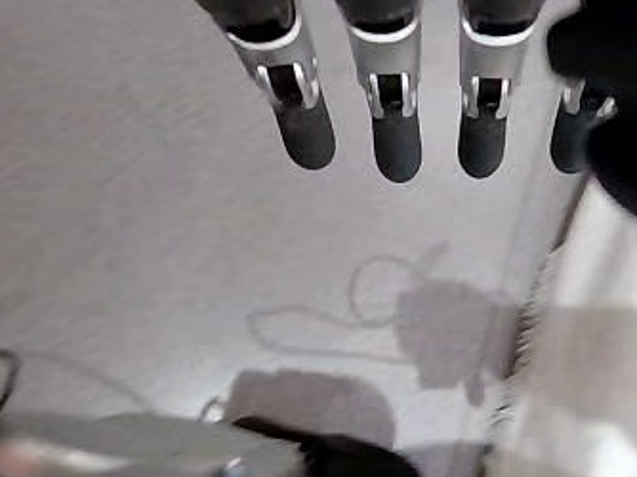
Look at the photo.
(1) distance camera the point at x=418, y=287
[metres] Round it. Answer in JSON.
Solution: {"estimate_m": 0.58}
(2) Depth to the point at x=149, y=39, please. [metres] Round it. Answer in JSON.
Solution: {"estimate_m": 0.71}
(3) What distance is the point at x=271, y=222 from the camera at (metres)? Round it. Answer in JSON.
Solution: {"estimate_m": 0.63}
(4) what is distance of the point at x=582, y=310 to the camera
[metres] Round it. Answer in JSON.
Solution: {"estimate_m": 0.48}
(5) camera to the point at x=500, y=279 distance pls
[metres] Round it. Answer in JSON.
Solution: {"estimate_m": 0.56}
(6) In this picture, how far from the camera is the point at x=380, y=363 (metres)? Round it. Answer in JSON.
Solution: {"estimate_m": 0.58}
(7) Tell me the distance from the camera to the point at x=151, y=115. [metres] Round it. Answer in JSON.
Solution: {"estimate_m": 0.69}
